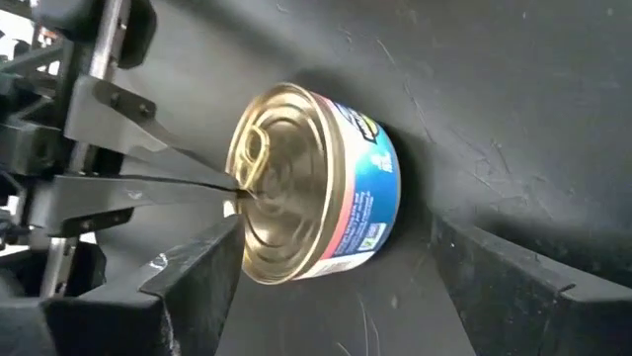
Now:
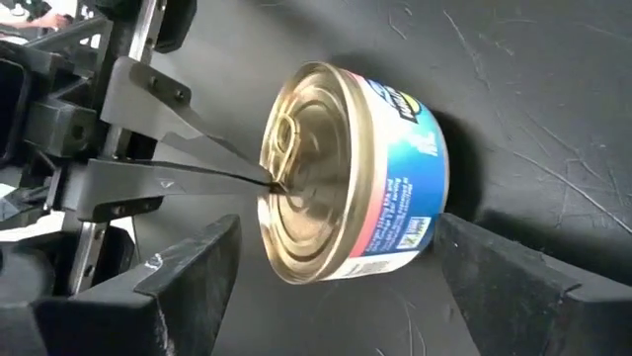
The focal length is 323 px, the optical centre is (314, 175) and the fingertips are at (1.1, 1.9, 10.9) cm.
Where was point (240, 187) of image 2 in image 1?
[209, 195]
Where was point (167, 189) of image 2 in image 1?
[136, 200]
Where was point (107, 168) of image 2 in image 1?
[74, 183]
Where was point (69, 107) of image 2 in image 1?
[32, 126]
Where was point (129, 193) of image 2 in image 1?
[98, 206]
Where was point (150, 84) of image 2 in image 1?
[113, 101]
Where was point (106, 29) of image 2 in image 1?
[66, 50]
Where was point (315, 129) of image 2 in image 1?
[286, 142]
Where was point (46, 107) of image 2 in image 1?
[8, 127]
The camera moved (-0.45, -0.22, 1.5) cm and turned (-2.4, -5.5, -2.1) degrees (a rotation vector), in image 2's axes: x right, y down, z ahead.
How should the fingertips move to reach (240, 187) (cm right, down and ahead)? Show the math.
In image 1: (209, 195)
Lens distortion: small
Corrected for the turn = (209, 195) rotated by (2.4, 5.5, 2.1) degrees = (242, 178)
Shift in y = 178 - 187 = -9 px, too small to triangulate
Depth: about 15.9 cm
Right of the camera = (x - centre x) * depth / focal length = (240 - 314) * 15.9 / 323 = -3.6 cm
Down from the camera = (y - centre y) * depth / focal length = (187 - 175) * 15.9 / 323 = 0.6 cm
Offset = (right, down, depth) - fingertips = (-3.6, 0.6, 15.9) - (1.1, 1.9, 10.9) = (-4.7, -1.3, 5.0) cm
Between the fingers? no
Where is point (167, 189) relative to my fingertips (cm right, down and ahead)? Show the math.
In image 1: (136, 200)
Lens distortion: small
Corrected for the turn = (136, 200) rotated by (2.4, 5.5, 2.1) degrees = (174, 180)
Shift in y = 180 - 189 = -9 px, too small to triangulate
Depth: about 15.6 cm
Right of the camera = (x - centre x) * depth / focal length = (167 - 314) * 15.6 / 323 = -7.1 cm
Down from the camera = (y - centre y) * depth / focal length = (189 - 175) * 15.6 / 323 = 0.7 cm
Offset = (right, down, depth) - fingertips = (-7.1, 0.7, 15.6) - (1.1, 1.9, 10.9) = (-8.2, -1.2, 4.7) cm
Between the fingers? no
